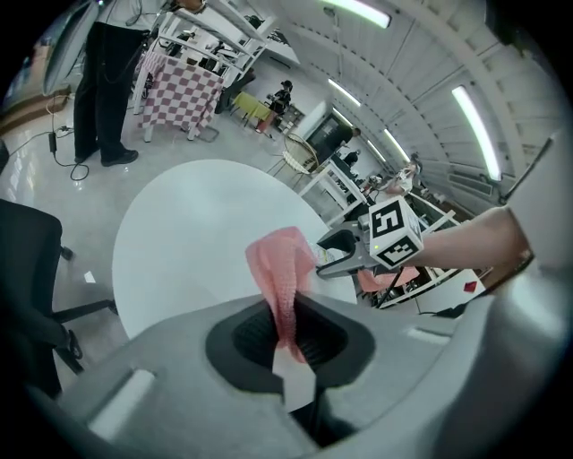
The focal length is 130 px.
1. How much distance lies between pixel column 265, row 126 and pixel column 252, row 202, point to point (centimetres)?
384.9 cm
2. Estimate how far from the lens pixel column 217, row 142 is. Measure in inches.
62.5 in
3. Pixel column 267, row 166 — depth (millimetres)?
2139 mm
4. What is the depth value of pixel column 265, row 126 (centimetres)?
311.2 cm
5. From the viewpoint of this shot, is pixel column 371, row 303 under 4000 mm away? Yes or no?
yes
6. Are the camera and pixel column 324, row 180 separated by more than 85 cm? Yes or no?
yes
